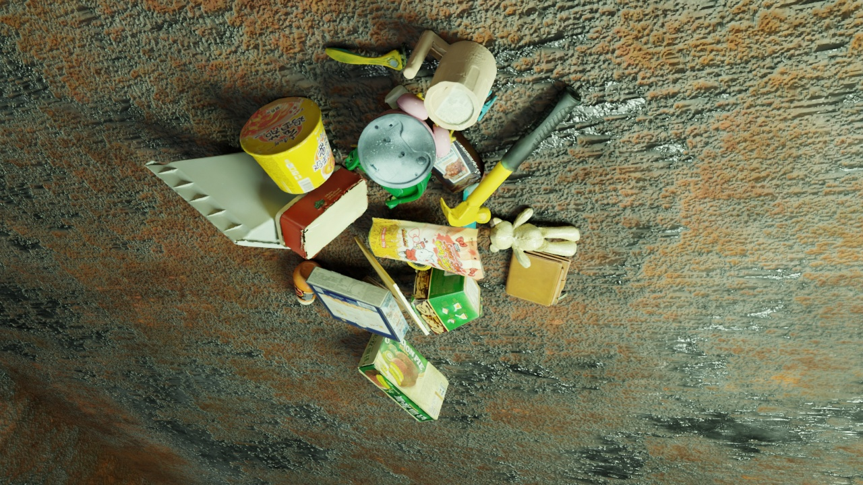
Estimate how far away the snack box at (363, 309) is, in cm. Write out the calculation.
Endpoints: (307, 283), (405, 320)
True size ≈ 22.2 cm
Size in pixels = sqrt((405 - 307)^2 + (320 - 283)^2) = 105 px
Focal length ≈ 620 px
Depth = focal length * true size / size in pixels = 620 * 22.2 / 105 = 131.1 cm
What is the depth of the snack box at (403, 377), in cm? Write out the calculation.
Endpoints: (366, 345), (441, 407)
True size ≈ 23.2 cm
Size in pixels = sqrt((441 - 366)^2 + (407 - 345)^2) = 97 px
Depth = focal length * true size / size in pixels = 620 * 23.2 / 97 = 148.3 cm
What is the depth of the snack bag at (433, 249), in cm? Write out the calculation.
Endpoints: (369, 233), (480, 257)
True size ≈ 20.9 cm
Size in pixels = sqrt((480 - 369)^2 + (257 - 233)^2) = 114 px
Depth = focal length * true size / size in pixels = 620 * 20.9 / 114 = 113.7 cm
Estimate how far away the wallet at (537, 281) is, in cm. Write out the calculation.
Endpoints: (508, 269), (565, 283)
True size ≈ 11.0 cm
Size in pixels = sqrt((565 - 508)^2 + (283 - 269)^2) = 59 px
Depth = focal length * true size / size in pixels = 620 * 11.0 / 59 = 115.6 cm
